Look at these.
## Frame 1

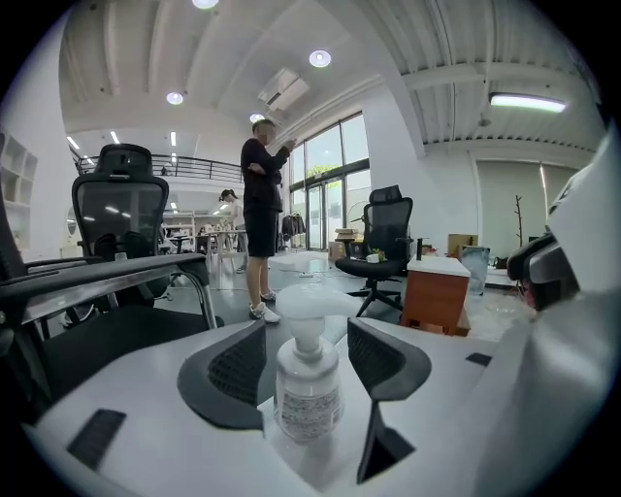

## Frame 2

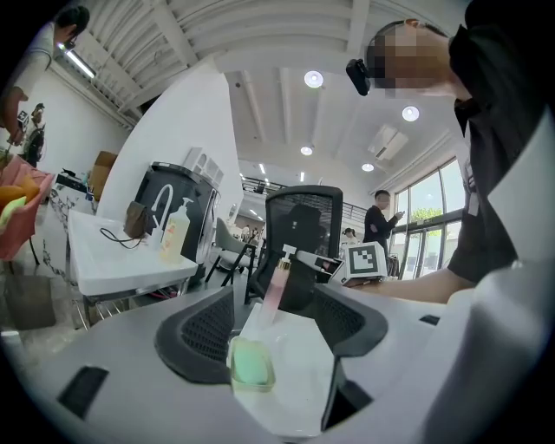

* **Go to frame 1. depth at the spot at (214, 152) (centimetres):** 445
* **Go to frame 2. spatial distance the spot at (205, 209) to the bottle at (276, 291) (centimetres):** 103
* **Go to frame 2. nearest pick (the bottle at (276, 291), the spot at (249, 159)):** bottle at (276, 291)
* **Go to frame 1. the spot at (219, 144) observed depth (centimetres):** 444
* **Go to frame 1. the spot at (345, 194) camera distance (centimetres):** 403
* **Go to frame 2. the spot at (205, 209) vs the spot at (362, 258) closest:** spot at (362, 258)
